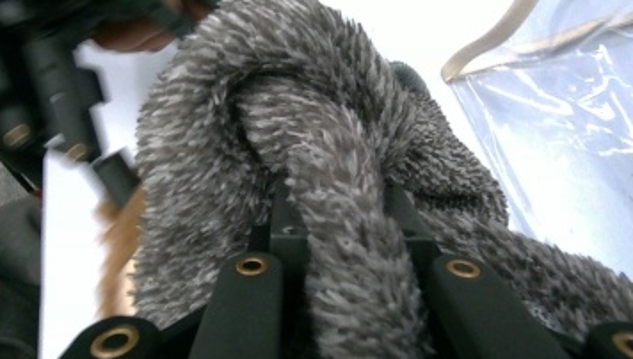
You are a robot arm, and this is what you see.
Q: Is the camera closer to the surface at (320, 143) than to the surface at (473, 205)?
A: Yes
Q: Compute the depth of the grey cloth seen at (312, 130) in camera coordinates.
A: 8.6 centimeters
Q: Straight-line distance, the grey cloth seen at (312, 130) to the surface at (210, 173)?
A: 2.7 centimeters
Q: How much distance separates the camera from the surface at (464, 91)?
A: 26.2 centimeters
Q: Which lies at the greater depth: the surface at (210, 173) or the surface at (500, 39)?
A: The surface at (500, 39)
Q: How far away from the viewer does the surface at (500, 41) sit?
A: 20.5 centimeters
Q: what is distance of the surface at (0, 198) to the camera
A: 98.7 centimeters
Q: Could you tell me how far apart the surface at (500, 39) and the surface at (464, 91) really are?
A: 6.0 centimeters
